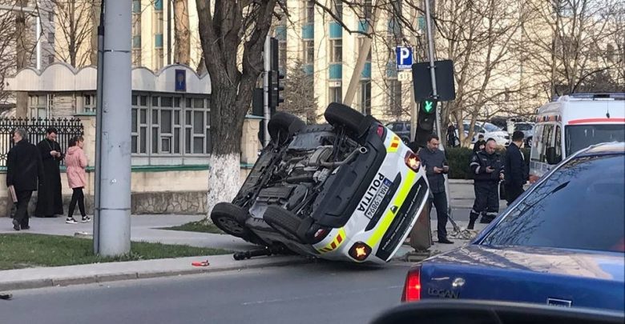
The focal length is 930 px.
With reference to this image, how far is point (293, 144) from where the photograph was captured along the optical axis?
13.5m

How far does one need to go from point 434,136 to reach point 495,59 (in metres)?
20.8

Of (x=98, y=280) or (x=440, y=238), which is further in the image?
(x=440, y=238)

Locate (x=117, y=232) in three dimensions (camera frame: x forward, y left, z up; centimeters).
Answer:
(1316, 277, -100)

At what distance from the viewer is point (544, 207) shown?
516 centimetres

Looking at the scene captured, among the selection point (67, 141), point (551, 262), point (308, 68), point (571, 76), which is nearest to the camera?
point (551, 262)

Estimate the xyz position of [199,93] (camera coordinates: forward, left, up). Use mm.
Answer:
(25656, 3142, 1910)

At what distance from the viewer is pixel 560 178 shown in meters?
5.31

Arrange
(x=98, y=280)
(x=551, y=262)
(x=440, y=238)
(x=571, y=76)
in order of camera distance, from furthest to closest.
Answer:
(x=571, y=76) → (x=440, y=238) → (x=98, y=280) → (x=551, y=262)

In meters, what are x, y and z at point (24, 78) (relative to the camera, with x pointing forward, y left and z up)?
(26.03, 8.10, 2.37)

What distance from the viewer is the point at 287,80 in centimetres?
5469

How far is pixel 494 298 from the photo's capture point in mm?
3969

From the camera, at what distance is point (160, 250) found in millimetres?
14125

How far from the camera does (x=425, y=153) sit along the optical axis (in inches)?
618

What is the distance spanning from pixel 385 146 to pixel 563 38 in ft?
75.6

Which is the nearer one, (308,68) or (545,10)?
(545,10)

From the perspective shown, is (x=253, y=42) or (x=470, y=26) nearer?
(x=253, y=42)

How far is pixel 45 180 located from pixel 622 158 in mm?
17265

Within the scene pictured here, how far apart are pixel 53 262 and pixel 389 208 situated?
15.4 feet

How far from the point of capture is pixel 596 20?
3534cm

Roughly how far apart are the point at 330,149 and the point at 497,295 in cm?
870

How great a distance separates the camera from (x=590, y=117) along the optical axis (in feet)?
52.4

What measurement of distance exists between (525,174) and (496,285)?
13973mm
